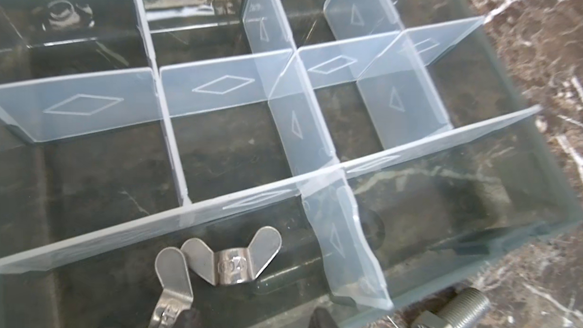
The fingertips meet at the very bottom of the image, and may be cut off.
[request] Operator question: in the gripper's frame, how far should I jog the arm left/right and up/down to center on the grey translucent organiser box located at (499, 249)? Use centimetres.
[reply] Right by 12.8 cm, then down by 3.0 cm.
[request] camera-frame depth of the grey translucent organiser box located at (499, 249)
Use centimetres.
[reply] 16.4 cm.
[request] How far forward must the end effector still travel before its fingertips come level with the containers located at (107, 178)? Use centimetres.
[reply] 9.2 cm.
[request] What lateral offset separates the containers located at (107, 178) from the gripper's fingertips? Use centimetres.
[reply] Left by 8.3 cm.
